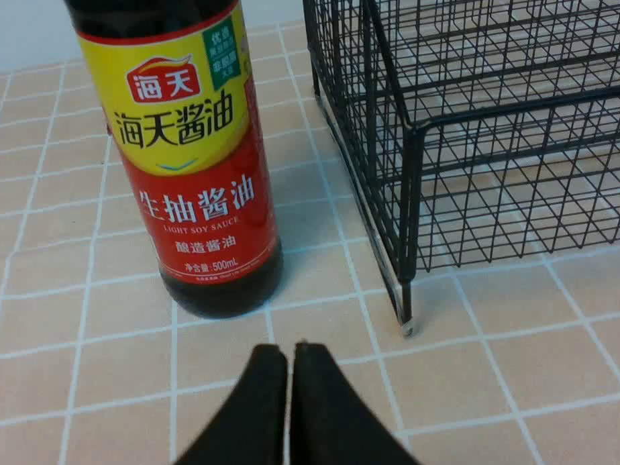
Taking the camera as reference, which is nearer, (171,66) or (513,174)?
(171,66)

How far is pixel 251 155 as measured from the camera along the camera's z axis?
26.1 centimetres

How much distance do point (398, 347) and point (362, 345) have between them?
17 mm

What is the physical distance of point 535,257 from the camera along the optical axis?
327mm

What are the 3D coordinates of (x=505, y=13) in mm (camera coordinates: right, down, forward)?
(171, -192, 547)

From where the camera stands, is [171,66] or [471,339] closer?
[171,66]

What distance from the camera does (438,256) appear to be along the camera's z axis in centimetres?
33.1

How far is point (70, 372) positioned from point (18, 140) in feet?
0.79

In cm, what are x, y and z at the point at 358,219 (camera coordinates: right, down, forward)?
(2.9, -0.8, 36.0)

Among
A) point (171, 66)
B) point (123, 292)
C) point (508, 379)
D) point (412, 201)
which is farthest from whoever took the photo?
point (123, 292)

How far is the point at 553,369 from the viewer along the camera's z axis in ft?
0.91

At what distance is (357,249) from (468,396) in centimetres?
10.3

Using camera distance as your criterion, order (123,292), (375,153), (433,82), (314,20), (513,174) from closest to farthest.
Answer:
(375,153) < (123,292) < (513,174) < (314,20) < (433,82)

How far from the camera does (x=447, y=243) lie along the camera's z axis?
337 mm

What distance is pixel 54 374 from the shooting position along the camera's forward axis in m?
0.29

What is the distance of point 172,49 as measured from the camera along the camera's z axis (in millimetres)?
212

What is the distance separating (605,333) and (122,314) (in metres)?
0.24

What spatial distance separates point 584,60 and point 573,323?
25.4cm

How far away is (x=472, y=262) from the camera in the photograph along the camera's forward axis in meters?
0.33

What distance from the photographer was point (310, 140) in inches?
16.73

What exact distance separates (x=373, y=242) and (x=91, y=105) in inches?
11.20

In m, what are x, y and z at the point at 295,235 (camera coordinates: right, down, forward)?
(-0.008, 0.002, 0.354)
